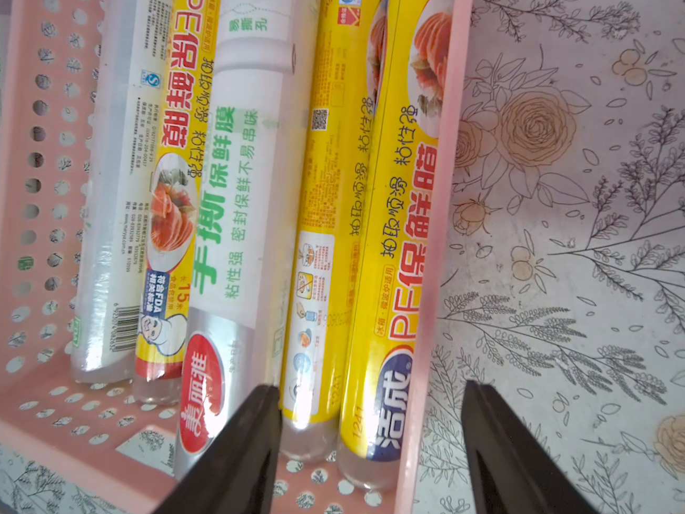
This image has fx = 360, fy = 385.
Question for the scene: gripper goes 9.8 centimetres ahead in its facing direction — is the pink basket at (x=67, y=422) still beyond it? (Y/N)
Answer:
N.
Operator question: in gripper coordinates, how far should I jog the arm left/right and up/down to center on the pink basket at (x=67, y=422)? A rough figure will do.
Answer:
Left: 17 centimetres; down: 10 centimetres.
